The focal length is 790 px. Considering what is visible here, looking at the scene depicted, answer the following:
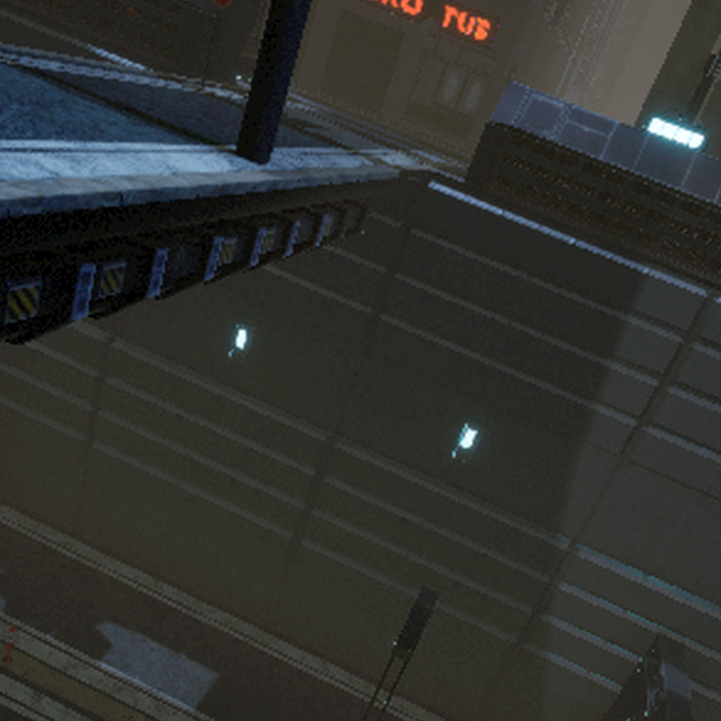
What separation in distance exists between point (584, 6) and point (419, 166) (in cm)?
2882

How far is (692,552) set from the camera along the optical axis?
16559 millimetres

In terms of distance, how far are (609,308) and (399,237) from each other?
14.6 feet

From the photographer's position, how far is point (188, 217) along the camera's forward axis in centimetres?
862

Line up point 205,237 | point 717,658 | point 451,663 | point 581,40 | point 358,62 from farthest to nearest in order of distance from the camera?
point 581,40 > point 358,62 > point 451,663 > point 717,658 > point 205,237

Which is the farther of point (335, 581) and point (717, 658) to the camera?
point (335, 581)

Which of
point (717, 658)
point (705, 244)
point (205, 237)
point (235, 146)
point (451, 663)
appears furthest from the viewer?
point (451, 663)

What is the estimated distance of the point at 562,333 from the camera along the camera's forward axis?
638 inches

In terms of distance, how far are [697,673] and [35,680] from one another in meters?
14.7

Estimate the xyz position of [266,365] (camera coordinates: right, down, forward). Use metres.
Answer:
(-2.17, 0.23, 18.45)

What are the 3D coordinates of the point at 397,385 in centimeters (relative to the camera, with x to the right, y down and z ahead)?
(81, 66, 1766)

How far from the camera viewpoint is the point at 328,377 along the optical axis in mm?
18094

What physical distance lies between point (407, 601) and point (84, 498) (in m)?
9.15

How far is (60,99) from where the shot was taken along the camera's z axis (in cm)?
911

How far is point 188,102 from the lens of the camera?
13.0 metres

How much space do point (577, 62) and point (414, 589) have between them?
39.7m

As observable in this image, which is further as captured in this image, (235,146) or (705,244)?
(705,244)

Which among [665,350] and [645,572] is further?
[645,572]

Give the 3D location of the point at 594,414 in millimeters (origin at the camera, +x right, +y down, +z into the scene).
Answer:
(4831, 1215, 16335)

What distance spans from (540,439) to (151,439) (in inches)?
373

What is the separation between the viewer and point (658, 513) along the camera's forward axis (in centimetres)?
1659

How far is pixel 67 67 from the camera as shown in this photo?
11.8 metres

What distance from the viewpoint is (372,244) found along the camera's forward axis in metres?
16.9
